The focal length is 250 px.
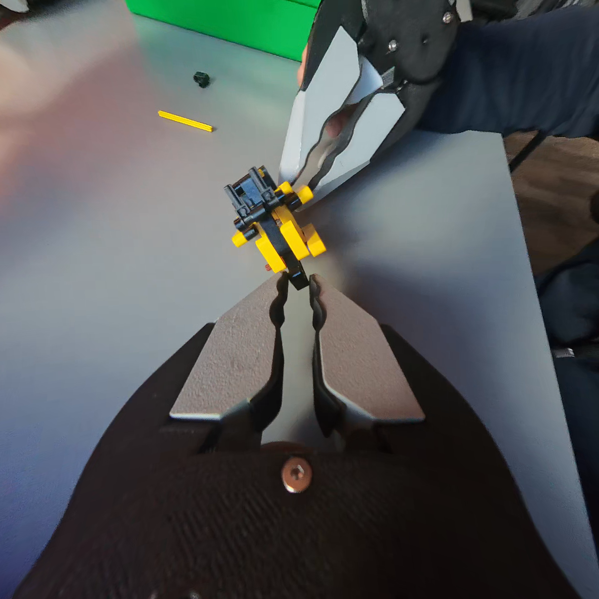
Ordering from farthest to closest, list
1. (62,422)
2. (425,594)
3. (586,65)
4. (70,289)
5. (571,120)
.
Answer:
(571,120)
(586,65)
(70,289)
(62,422)
(425,594)

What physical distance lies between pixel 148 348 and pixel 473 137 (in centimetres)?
37.4

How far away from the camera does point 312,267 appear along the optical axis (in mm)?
192

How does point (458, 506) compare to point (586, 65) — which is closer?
point (458, 506)

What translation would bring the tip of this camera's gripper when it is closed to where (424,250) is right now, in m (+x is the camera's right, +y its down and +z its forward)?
(0.103, -0.025, 0.054)

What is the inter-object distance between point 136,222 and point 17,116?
0.18 metres

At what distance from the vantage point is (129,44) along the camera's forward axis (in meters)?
0.30

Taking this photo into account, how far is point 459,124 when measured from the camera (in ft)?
0.89

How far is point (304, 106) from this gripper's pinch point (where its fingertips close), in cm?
10.7

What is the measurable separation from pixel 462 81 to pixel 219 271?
29.8 centimetres

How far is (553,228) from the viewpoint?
125.0 centimetres

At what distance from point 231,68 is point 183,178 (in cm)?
18.2

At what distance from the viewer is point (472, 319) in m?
0.18

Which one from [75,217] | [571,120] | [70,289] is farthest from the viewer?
[571,120]

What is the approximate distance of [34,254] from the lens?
178mm

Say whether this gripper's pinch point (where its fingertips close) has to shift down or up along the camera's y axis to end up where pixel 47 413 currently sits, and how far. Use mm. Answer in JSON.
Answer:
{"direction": "down", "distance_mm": 78}

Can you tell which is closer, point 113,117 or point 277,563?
point 277,563

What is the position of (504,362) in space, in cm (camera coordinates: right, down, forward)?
(14.1, 4.3, 17.2)

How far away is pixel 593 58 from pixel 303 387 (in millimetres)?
402

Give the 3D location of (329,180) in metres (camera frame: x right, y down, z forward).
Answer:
(0.022, -0.085, 0.180)

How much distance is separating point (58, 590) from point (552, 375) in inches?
9.70

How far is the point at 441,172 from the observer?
0.813 ft

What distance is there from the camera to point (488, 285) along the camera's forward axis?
0.645 ft

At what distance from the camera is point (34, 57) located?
0.890 feet

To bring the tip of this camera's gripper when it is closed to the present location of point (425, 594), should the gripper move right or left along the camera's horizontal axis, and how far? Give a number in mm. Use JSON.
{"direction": "right", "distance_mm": 19}

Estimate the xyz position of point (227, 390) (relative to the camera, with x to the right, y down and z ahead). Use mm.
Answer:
(-20, 25, 70)
